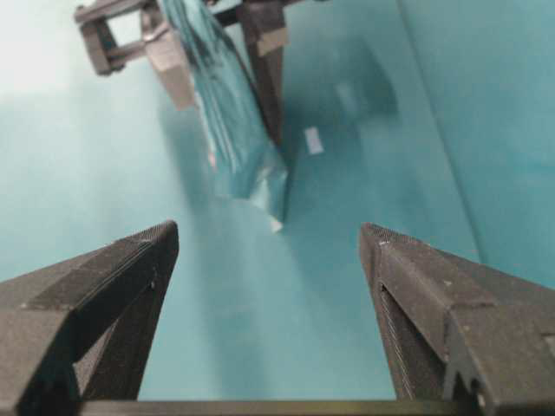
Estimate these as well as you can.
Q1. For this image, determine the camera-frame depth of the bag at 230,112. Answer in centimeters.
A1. 30.0 cm

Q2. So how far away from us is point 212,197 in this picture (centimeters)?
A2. 39.1 cm

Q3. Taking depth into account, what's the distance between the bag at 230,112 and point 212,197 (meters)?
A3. 0.102 m

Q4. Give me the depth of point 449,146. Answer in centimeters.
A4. 39.0 cm

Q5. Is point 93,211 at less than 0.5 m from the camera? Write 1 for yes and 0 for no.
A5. 1

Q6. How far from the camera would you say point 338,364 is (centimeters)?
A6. 36.4 cm

